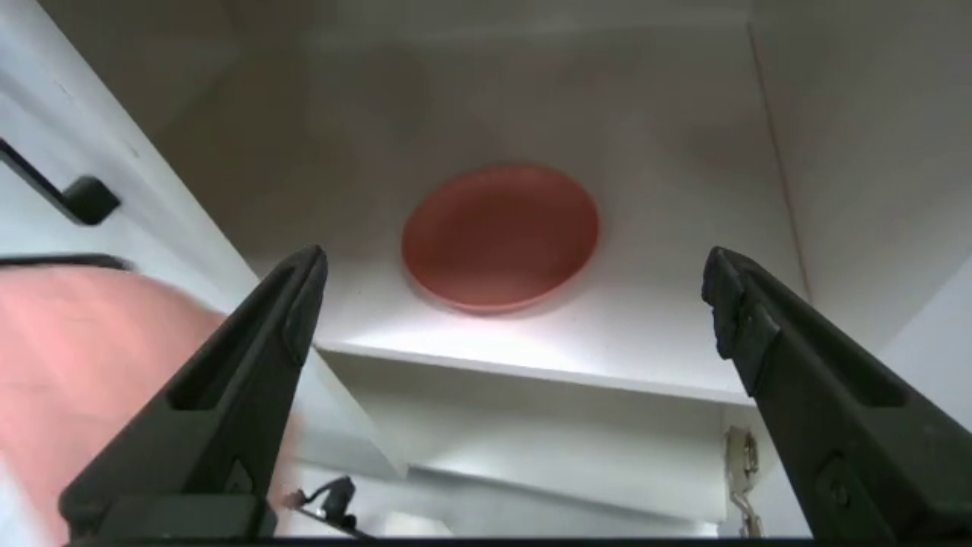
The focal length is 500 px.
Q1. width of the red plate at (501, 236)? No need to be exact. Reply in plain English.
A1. My estimate is 150 millimetres.

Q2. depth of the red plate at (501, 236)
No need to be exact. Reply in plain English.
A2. About 400 millimetres.

